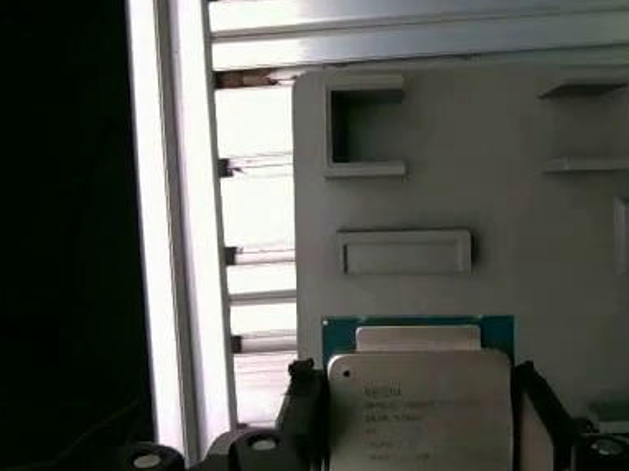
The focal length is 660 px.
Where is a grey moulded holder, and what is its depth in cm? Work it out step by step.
Pixel: (600, 130)
Edge pixels: (592, 74), (597, 171)
Size in pixels = √((597 - 592)² + (171 - 74)²) = 97 px
Real size ≈ 3.8 cm
Distance from the camera = focal length · real size / size in pixels = 660 · 3.8 / 97 = 25.9 cm
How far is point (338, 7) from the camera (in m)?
0.296
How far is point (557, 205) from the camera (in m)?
0.287
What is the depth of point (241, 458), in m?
0.106
